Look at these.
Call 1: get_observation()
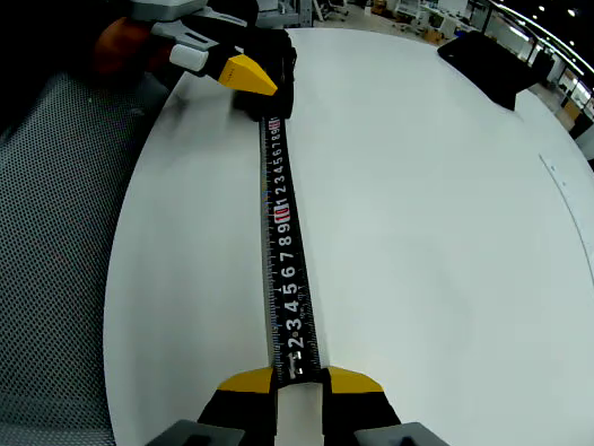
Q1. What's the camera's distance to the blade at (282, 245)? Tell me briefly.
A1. It's 14.5 centimeters away.

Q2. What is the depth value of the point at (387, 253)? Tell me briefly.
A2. Roughly 15.0 centimeters from the viewpoint.

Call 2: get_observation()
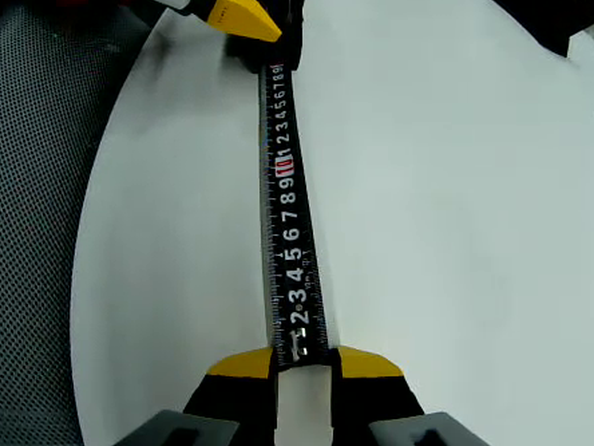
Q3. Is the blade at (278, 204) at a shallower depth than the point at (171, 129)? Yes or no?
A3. yes

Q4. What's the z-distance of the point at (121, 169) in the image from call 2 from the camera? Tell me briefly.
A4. Maybe 17.1 centimeters.

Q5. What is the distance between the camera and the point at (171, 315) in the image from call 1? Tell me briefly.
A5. Around 13.3 centimeters.

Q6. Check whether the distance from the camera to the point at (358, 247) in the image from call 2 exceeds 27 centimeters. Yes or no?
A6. no

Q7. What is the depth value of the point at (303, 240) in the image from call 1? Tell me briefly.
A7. Around 15.5 centimeters.

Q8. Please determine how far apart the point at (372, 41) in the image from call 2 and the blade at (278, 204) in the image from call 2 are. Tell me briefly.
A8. Approximately 18.0 centimeters.

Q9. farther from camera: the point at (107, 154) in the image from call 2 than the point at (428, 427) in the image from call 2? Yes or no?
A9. yes

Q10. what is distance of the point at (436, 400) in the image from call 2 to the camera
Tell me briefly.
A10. Roughly 11.5 centimeters from the viewpoint.

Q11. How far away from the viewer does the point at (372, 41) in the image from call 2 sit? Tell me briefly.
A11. It's about 20.6 centimeters away.

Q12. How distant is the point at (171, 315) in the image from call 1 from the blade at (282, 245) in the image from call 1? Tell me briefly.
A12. They're about 8.7 centimeters apart.

